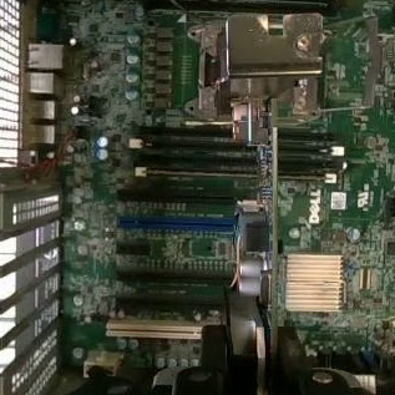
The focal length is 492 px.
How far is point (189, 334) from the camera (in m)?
0.37
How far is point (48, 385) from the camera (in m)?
0.35
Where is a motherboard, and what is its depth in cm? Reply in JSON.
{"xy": [363, 136], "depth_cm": 37.0}
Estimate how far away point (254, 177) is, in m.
0.37
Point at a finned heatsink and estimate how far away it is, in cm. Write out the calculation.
Pixel: (315, 283)
Opposite edges: (285, 283), (344, 283)
Size in the image = 344 - 285 = 59 px
Real size: about 4.4 cm
Depth = focal length * real size / size in the image = 492 * 4.4 / 59 = 36.7 cm
